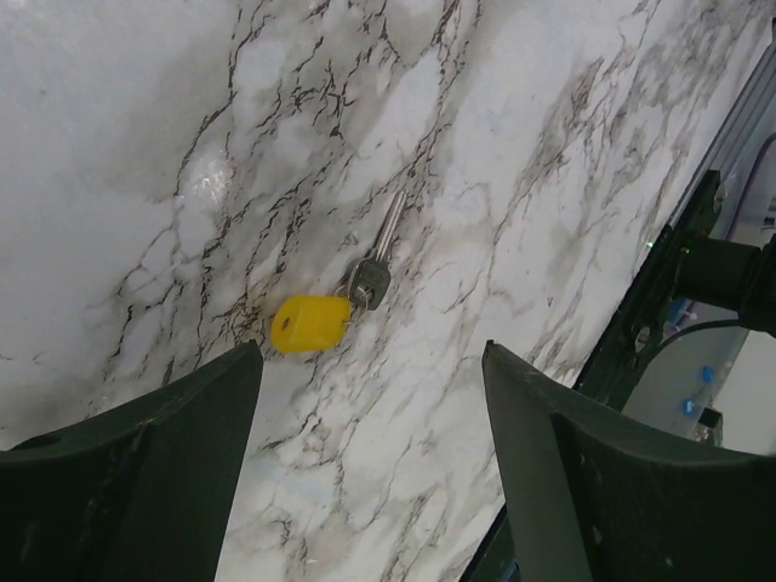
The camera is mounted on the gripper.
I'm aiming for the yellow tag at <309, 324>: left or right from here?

left

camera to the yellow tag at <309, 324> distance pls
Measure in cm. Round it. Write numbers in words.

eighteen centimetres

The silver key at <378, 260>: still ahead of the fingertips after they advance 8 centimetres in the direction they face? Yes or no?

no

